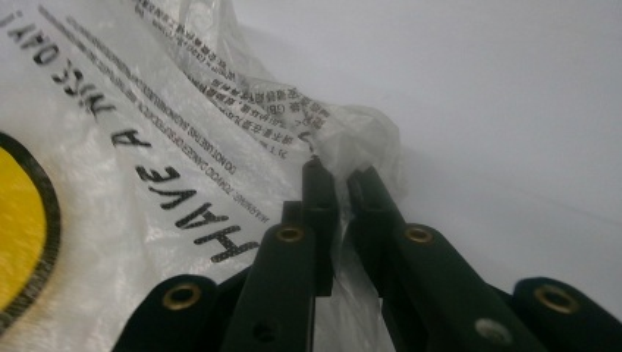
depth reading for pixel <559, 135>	15.7 centimeters
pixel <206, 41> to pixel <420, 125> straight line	12.3 centimeters
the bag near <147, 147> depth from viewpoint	14.3 centimeters
